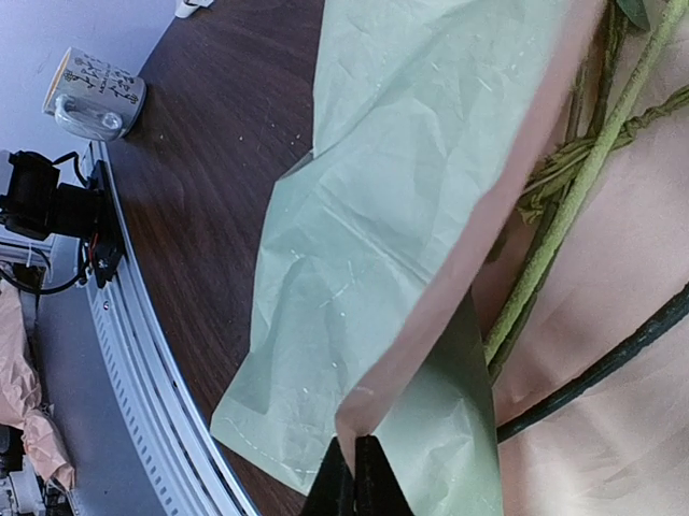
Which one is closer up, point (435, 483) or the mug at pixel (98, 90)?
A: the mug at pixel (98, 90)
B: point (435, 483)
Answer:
B
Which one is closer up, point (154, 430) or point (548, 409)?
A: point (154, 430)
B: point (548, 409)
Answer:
B
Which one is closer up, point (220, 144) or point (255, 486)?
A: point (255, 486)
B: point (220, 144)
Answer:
A
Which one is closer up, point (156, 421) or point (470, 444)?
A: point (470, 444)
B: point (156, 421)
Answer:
A
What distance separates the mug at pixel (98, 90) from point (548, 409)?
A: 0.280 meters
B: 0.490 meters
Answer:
B
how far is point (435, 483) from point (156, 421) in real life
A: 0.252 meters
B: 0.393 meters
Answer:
A
